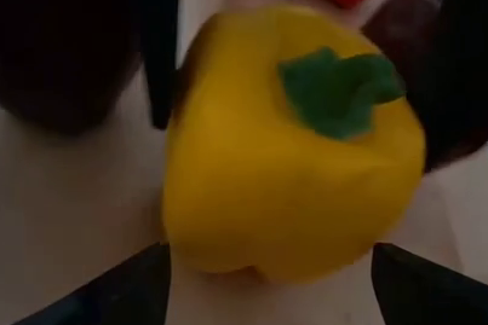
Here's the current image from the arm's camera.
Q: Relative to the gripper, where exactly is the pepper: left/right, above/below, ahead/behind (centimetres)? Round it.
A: Shift 0 centimetres right, 3 centimetres up and 0 centimetres back.
